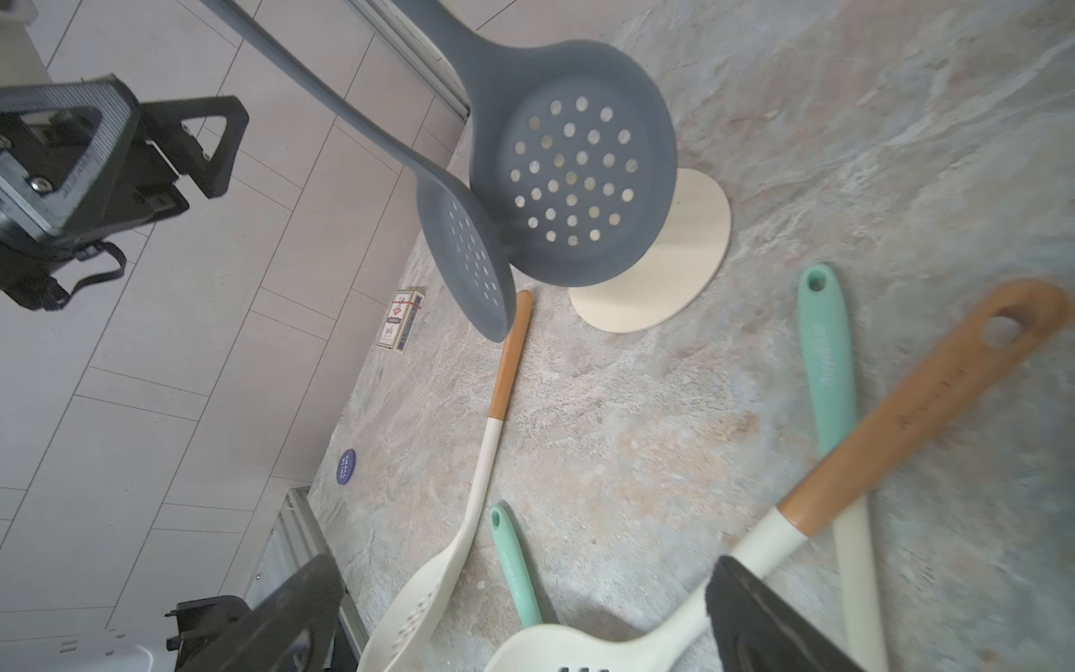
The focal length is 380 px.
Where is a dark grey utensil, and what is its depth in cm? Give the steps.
Pixel: (573, 162)
Endpoints: (473, 151), (650, 79)
Span in the image = √((650 - 473)² + (151 - 79)²) = 191 px
Real span ≈ 9.1 cm
Depth = focal length × real span / span in the image = 380 × 9.1 / 191 = 18.1 cm
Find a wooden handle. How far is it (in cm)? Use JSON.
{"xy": [964, 365], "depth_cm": 15.1}
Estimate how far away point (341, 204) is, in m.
0.653
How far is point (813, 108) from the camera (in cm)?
26.4
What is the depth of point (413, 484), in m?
0.443
